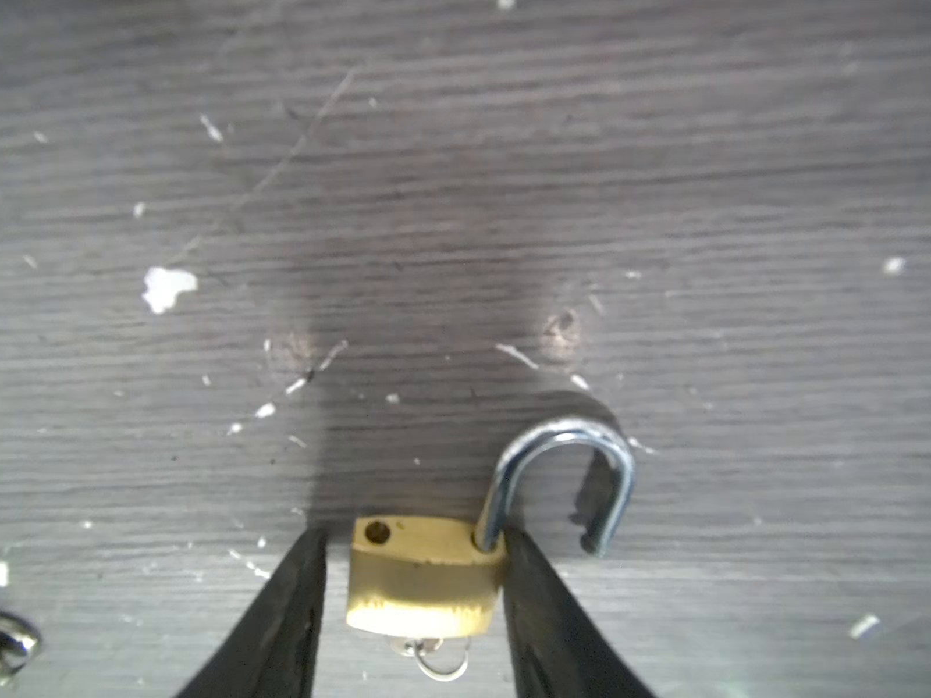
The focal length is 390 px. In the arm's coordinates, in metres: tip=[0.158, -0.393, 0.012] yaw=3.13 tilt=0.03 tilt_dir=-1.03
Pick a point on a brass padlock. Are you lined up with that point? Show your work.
Brass padlock: at (422, 580)
Where the gripper would land: (405, 559)
Offset right in the picture ≈ 0.004 m
Offset up in the picture ≈ 0.004 m
Picture right, in the arm's axes = (cos(yaw), sin(yaw)) = (cos(3.13), sin(3.13)) = (-1.000, 0.012)
Picture up, in the arm's axes = (-sin(yaw), cos(yaw)) = (-0.012, -1.000)
Move = offset right × picture right + offset up × picture up = 0.004 × (-1.000, 0.012) + 0.004 × (-0.012, -1.000) = (-0.004, -0.004) m
New position = tip + move = (0.158, -0.393) + (-0.004, -0.004) = (0.154, -0.397) m
Distance to move = √((-0.004)² + (-0.004)²) = 0.006 m
Lined up (within 0.02 m)? 0.006 < 0.02, so yes
